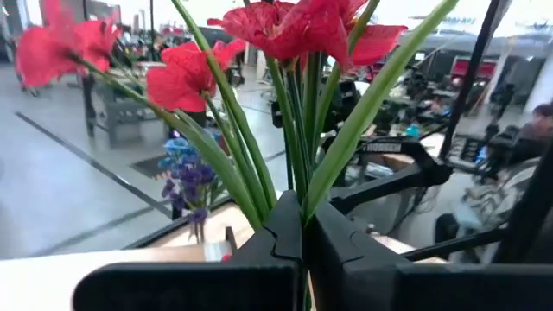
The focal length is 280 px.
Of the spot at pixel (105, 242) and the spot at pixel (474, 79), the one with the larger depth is the spot at pixel (105, 242).
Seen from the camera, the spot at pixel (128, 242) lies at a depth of 6.3 feet.
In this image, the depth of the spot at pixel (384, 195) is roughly 2.4 feet.
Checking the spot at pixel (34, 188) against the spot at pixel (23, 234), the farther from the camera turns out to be the spot at pixel (34, 188).
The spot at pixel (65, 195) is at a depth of 7.7 feet.
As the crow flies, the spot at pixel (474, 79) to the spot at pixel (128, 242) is 7.7 feet.
